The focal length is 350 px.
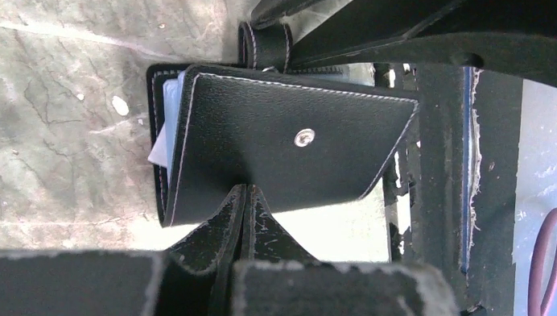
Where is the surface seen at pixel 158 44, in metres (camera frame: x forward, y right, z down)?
(0.145, -0.051, -0.048)

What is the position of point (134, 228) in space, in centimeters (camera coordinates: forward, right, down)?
(16.1, -6.8, 3.3)

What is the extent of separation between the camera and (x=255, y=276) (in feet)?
0.108

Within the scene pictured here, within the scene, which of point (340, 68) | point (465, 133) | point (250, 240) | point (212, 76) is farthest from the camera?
point (465, 133)

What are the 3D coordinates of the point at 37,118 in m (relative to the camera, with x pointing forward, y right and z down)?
(0.132, -0.095, -0.015)

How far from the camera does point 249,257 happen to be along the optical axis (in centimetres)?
7.6

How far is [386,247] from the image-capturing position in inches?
9.59

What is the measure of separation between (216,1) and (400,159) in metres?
0.147

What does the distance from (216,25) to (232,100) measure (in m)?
0.049

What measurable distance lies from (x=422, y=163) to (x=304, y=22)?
0.126m

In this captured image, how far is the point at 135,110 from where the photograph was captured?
147 millimetres

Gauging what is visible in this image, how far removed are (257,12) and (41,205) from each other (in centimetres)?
12.1

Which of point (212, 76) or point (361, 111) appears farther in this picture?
point (361, 111)

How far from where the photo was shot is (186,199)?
0.142 metres

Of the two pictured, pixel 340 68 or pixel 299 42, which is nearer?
pixel 299 42

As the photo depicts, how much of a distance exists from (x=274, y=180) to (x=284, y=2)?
0.072 metres

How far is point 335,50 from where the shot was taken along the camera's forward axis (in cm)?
13.8

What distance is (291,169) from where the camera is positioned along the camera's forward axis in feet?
0.501

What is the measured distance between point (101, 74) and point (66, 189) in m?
0.051

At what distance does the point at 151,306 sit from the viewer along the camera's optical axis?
0.106 ft

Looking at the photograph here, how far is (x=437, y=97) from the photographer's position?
225 mm

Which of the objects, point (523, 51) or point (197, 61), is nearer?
point (523, 51)

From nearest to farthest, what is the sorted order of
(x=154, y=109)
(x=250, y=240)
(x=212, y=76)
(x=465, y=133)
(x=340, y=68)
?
(x=250, y=240) < (x=212, y=76) < (x=154, y=109) < (x=340, y=68) < (x=465, y=133)
